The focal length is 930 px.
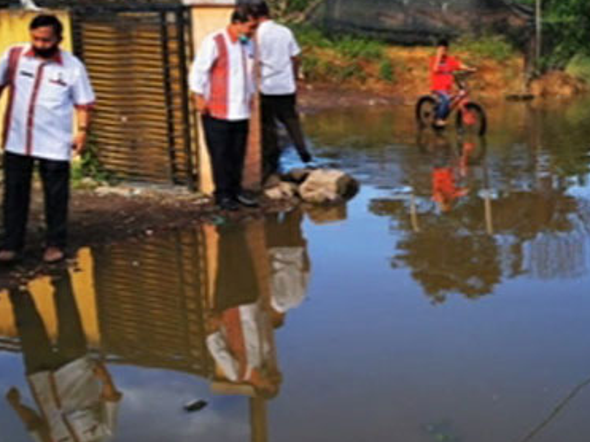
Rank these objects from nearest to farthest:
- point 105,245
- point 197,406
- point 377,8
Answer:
point 197,406 → point 105,245 → point 377,8

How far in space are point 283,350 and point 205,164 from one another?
3.62 metres

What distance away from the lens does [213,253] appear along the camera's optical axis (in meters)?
7.06

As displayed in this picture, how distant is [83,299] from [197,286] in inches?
29.5

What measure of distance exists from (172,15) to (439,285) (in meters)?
3.57

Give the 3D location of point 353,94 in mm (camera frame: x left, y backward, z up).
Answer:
(-1129, -17883, 2424)

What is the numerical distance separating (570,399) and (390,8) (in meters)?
15.5

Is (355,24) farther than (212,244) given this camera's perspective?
Yes

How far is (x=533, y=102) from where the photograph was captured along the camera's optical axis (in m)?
16.9

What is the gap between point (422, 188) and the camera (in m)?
9.38

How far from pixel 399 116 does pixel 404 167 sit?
4.83 meters

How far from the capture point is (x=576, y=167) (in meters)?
10.4

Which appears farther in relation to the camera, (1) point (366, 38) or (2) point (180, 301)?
(1) point (366, 38)

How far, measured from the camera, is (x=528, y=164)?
1055cm

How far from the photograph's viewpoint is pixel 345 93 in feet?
59.1

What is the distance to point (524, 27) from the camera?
59.8ft

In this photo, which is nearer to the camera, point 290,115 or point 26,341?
point 26,341

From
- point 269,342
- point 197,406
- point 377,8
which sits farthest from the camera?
point 377,8

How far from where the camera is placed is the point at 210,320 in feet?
18.8

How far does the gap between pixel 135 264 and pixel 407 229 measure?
2.28m

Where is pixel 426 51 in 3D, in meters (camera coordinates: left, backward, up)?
(-2.66, -18.73, 3.42)

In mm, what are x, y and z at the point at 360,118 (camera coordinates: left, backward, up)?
(-1056, -15095, 1661)

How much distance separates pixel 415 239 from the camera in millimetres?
7431
